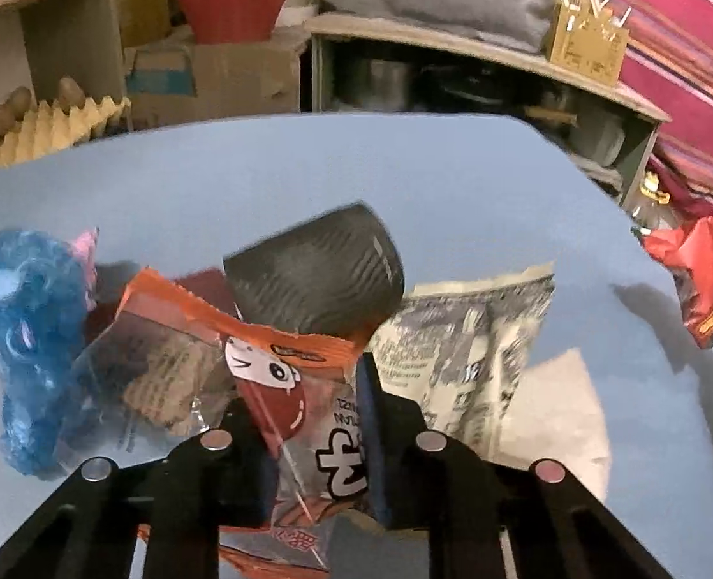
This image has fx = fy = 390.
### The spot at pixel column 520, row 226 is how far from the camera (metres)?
0.298

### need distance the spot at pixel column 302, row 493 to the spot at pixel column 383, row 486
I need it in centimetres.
2.4

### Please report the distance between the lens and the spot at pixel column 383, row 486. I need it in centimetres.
7.1

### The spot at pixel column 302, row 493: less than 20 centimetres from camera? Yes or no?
yes

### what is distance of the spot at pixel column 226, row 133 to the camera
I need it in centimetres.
35.0

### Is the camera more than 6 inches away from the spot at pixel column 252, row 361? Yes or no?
no

